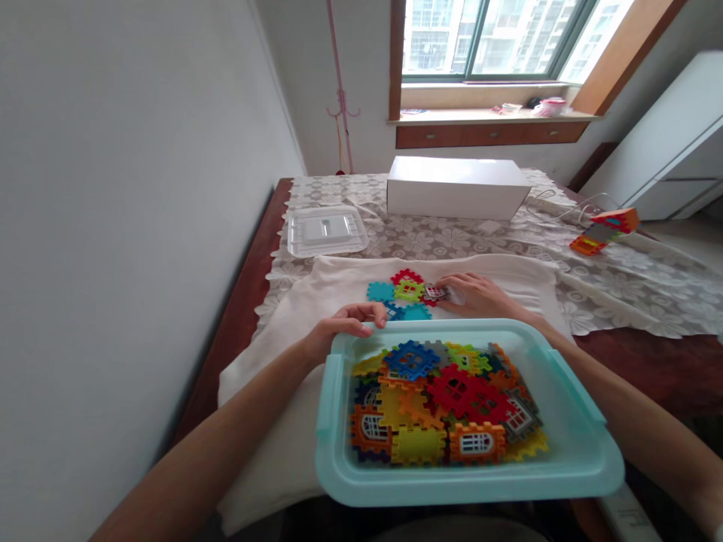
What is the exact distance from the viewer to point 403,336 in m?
0.30

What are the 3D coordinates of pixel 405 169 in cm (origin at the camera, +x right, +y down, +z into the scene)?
(11.7, -35.6, 61.3)

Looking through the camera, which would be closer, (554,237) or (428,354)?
(428,354)

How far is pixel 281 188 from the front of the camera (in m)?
0.83

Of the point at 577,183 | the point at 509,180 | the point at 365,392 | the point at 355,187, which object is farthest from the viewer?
the point at 577,183

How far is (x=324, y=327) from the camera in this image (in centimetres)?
28.4

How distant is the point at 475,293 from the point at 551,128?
2.38m

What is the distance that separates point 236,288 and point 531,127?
7.935 ft

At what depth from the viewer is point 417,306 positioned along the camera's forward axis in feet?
1.41

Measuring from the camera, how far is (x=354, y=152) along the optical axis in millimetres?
1537

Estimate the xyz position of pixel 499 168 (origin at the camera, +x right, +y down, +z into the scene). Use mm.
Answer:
(374, -369, 600)

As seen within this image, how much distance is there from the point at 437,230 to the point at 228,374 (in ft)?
1.83

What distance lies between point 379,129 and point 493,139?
3.123ft

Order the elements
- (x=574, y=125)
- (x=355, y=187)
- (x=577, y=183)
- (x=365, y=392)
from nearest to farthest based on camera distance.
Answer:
(x=365, y=392), (x=355, y=187), (x=574, y=125), (x=577, y=183)

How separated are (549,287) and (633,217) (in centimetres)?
25.3

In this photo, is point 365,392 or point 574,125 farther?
point 574,125

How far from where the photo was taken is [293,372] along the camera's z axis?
0.31 m

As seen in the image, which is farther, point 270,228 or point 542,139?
point 542,139

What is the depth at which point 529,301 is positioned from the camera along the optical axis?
1.386 feet

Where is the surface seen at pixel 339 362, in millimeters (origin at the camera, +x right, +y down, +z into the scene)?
(-21, 122, 247)

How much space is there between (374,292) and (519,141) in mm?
2317

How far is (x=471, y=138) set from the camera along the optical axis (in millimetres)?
1710

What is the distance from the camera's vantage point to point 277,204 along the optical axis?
74.4 cm
